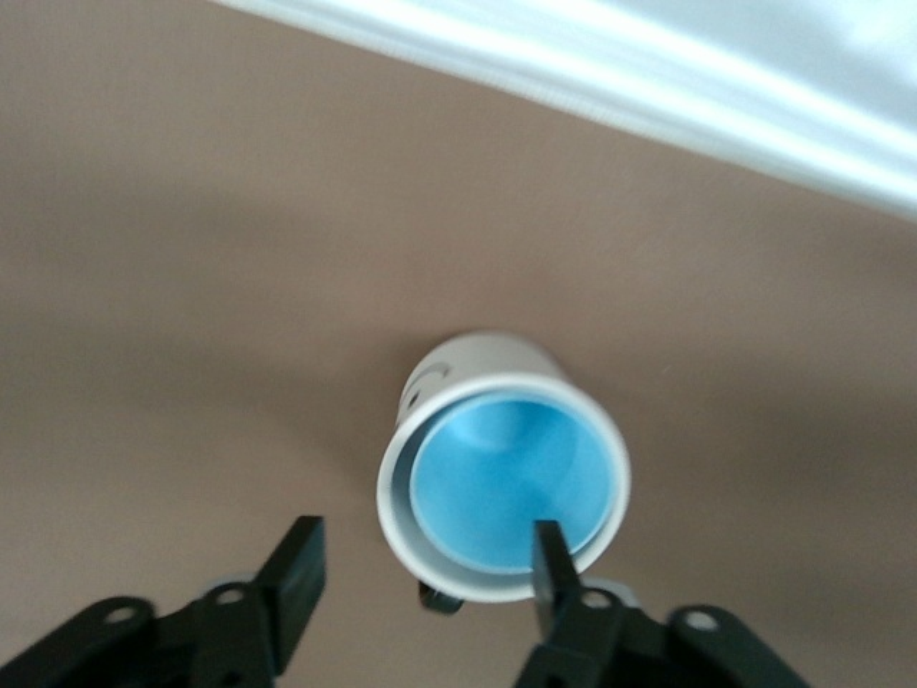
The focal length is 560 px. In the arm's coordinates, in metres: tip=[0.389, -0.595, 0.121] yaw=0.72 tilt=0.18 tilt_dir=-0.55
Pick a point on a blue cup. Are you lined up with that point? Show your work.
Blue cup: at (500, 489)
Where the gripper would land: (428, 480)
Offset right in the picture ≈ 0.030 m
Offset up in the picture ≈ -0.020 m
Picture right, in the arm's axes = (cos(yaw), sin(yaw)) = (cos(0.72), sin(0.72)) = (0.752, 0.659)
Picture up, in the arm's axes = (-sin(yaw), cos(yaw)) = (-0.659, 0.752)
Move = offset right × picture right + offset up × picture up = 0.030 × (0.752, 0.659) + (-0.020) × (-0.659, 0.752) = (0.036, 0.005) m
New position = tip + move = (0.389, -0.595) + (0.036, 0.005) = (0.425, -0.590) m
Distance to move = √(0.036² + 0.005²) = 0.036 m
Lined up (within 0.02 m)? 0.036 ≥ 0.02, so no
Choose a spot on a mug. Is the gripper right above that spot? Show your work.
Mug: at (459, 364)
Where the gripper would land: (428, 480)
Offset right in the picture ≈ 0.014 m
Offset up in the picture ≈ 0.040 m
Picture right, in the arm's axes = (cos(yaw), sin(yaw)) = (cos(0.72), sin(0.72)) = (0.752, 0.659)
Picture up, in the arm's axes = (-sin(yaw), cos(yaw)) = (-0.659, 0.752)
Move = offset right × picture right + offset up × picture up = 0.014 × (0.752, 0.659) + 0.040 × (-0.659, 0.752) = (-0.016, 0.039) m
New position = tip + move = (0.389, -0.595) + (-0.016, 0.039) = (0.373, -0.556) m
Distance to move = √((-0.016)² + 0.039²) = 0.042 m
Lined up (within 0.02 m)? 0.042 ≥ 0.02, so no
